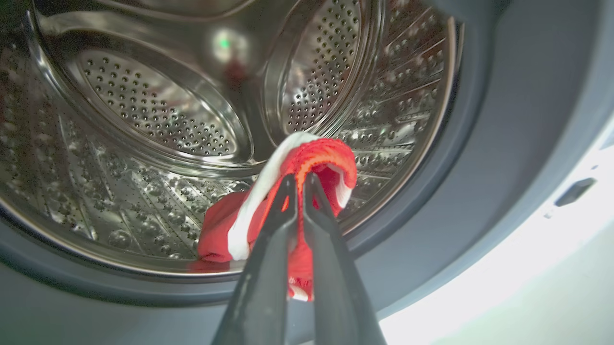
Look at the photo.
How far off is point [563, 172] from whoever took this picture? The estimated depth of point [563, 172] from the camera is 12.0cm.
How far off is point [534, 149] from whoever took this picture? The estimated depth of point [534, 149] from the camera is 13.2cm.
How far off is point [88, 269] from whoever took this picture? The estimated depth of point [88, 269] from the camera is 15.8cm.
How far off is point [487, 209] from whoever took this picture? The estimated depth of point [487, 209] from the camera is 16.8cm.
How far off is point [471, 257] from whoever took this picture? The estimated depth of point [471, 257] from the camera is 17.6cm.
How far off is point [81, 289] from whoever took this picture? The estimated depth of point [81, 289] from the camera is 14.6cm.
